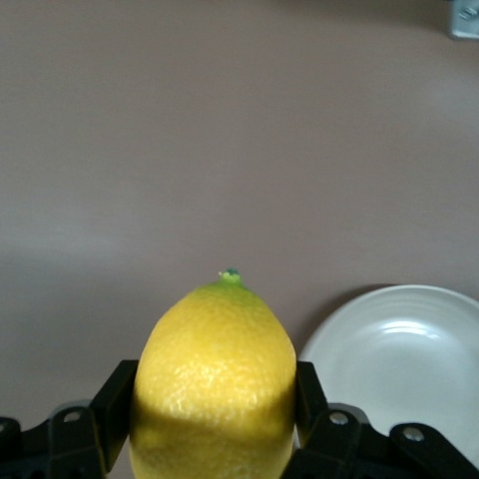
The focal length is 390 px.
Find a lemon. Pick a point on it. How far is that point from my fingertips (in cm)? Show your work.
Where the fingertips would meet: at (216, 390), depth: about 16.4 cm
Lemon: at (214, 399), depth: about 11.4 cm
Ahead = object depth - fingertip depth = 11.4 - 16.4 = -5.0 cm
Right of the fingertips: about 0.2 cm
Down from the fingertips: about -1.6 cm
Straight-line distance = sqrt(ahead^2 + right^2 + down^2) = sqrt((-5.0)^2 + 0.2^2 + (-1.6)^2) = 5.3 cm
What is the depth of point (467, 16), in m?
0.35
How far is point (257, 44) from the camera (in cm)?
36.1
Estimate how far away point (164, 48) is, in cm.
36.4
